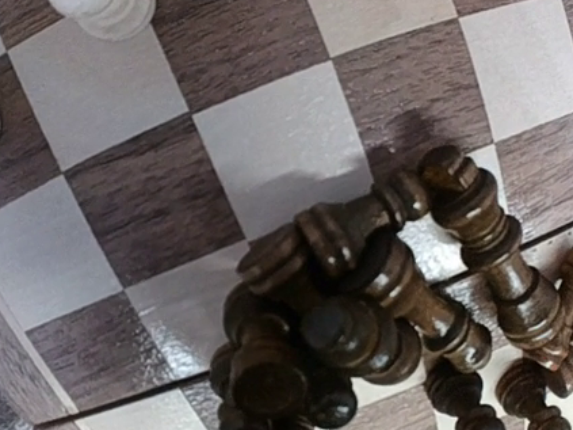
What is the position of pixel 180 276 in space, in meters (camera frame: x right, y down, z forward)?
(-0.024, 0.013, 0.101)

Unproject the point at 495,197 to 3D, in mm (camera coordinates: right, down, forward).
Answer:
(43, -4, 89)

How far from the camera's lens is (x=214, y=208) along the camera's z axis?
0.098m

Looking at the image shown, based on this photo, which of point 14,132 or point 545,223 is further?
point 545,223

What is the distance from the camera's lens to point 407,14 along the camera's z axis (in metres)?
0.090

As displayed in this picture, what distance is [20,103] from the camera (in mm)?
86

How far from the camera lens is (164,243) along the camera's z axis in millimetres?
99

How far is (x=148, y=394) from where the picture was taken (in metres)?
0.110

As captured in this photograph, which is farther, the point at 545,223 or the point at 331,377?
the point at 545,223

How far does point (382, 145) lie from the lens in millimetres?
98

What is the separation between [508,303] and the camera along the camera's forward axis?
0.100 m

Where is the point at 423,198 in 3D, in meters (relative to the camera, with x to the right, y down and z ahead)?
(0.027, -0.003, 0.091)

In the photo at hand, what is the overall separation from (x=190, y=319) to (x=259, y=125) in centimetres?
4.7

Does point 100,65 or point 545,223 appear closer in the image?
point 100,65

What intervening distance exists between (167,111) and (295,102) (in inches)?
1.03

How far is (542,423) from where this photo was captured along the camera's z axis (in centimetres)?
10.4

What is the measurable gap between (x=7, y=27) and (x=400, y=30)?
83mm

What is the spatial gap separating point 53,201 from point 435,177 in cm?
8.1

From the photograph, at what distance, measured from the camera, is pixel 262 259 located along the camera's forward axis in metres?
0.087

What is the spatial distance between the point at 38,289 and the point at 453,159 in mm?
96

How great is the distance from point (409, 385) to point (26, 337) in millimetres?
103
